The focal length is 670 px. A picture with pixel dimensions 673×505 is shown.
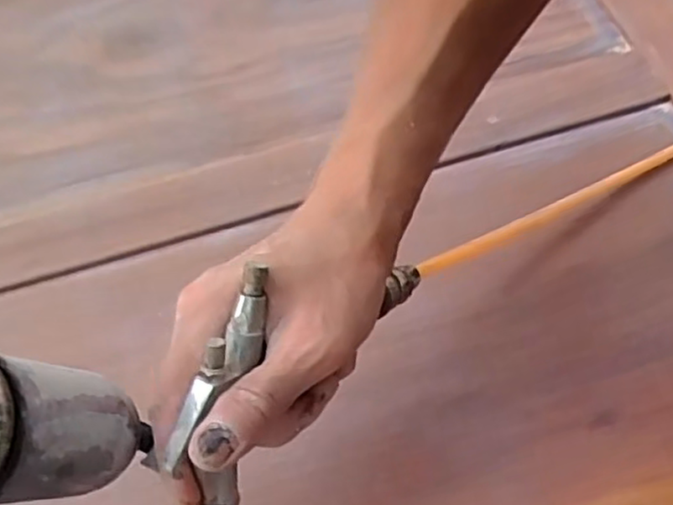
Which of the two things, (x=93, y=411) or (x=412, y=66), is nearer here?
(x=93, y=411)

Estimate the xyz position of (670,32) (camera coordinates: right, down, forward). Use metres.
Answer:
(0.290, -0.189, 0.580)

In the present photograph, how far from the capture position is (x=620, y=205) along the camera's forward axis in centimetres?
47.5

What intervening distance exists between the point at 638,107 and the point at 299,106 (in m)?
0.28

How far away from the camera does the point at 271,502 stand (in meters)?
0.40

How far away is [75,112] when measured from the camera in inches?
26.05

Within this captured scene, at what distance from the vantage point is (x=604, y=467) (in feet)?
1.19

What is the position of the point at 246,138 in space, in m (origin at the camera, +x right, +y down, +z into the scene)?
(-0.069, -0.089, 0.600)

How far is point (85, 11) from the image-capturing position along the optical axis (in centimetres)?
75.3

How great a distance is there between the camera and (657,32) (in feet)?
1.91

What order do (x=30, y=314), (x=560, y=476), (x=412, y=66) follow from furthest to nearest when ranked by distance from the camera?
(x=30, y=314)
(x=560, y=476)
(x=412, y=66)

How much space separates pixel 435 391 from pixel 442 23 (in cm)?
21.4

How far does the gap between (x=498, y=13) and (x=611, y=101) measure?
0.26 metres

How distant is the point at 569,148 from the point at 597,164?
0.103ft

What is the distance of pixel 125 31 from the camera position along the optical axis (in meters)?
0.73

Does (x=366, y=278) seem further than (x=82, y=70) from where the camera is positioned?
No

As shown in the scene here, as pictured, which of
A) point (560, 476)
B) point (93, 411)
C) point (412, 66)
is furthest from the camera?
point (560, 476)

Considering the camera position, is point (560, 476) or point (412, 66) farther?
point (560, 476)

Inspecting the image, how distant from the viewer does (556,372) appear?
40.7 cm

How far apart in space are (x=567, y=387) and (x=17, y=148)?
0.50 meters

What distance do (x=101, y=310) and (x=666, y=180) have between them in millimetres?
420

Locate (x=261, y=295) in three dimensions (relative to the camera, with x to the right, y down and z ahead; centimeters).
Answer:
(-2.9, 1.9, 28.4)

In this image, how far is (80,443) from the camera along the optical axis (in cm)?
26.6
